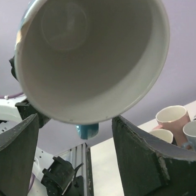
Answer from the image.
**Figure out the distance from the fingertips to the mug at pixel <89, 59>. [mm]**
51 mm.

